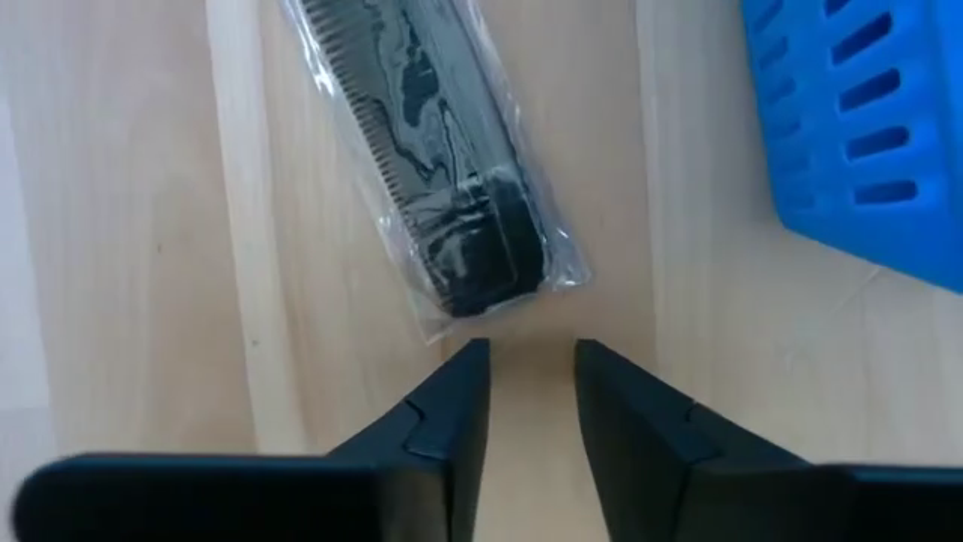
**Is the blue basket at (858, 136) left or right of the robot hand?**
Right.

